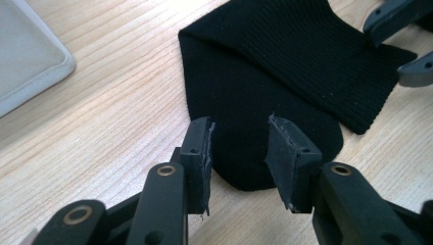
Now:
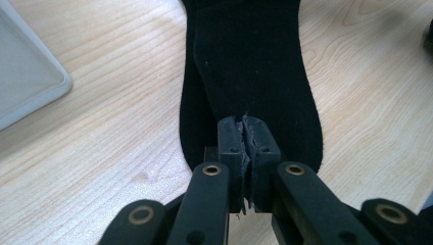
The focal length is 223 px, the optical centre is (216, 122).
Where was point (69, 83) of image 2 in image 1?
[72, 63]
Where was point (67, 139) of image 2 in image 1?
[71, 125]
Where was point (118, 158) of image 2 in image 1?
[127, 146]
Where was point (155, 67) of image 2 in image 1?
[166, 43]
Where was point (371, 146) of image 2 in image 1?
[432, 126]
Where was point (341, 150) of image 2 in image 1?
[393, 132]
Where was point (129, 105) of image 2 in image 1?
[138, 86]
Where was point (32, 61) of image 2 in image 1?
[24, 35]
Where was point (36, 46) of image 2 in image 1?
[27, 16]
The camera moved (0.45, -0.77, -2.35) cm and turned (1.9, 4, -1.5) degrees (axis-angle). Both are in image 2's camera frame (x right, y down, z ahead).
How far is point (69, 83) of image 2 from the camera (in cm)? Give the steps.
Same point in image 1: (72, 63)
Lens distortion: small
Without the rotation = (72, 63) rotated by (-1.9, -4, 1.5) degrees = (52, 64)
Shift in y = 64 - 83 = -19 px
Pixels from centre = 64 - 122 = -58 px
Depth = (focal length * move down - pixels from centre * move ahead) / shift = (223 * (-0.77) - (-58) * (-2.35)) / (-19) = (-171.71 - 136.3) / (-19) = -308.01 / (-19) = 16.2 cm
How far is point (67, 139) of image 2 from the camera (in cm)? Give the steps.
Same point in image 1: (71, 125)
Lens distortion: small
Without the rotation = (71, 125) rotated by (-1.9, -4, 1.5) degrees = (48, 129)
Shift in x = 48 - 67 = -19 px
Pixels from centre = 48 - 216 = -168 px
Depth = (focal length * move right - pixels from centre * move ahead) / shift = (223 * 0.45 - (-168) * (-2.35)) / (-19) = (100.35 - 394.8) / (-19) = -294.45 / (-19) = 15.5 cm
